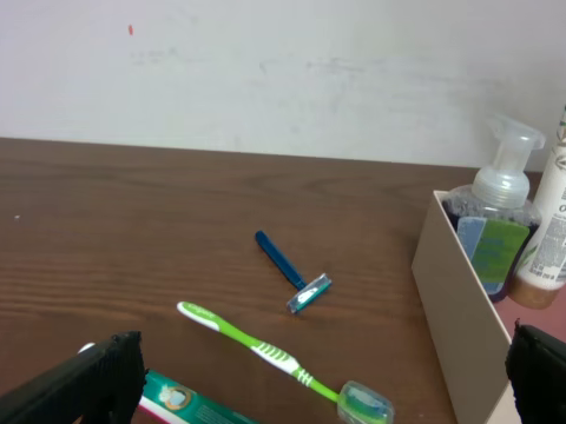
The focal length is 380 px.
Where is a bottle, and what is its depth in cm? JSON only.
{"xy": [495, 218], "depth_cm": 30.6}
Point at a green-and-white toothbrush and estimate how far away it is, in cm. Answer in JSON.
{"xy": [364, 406], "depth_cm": 24.0}
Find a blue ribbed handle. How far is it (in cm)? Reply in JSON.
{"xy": [277, 257], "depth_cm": 37.7}
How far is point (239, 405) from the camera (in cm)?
25.3
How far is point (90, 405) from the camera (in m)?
0.074
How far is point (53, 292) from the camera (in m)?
0.319
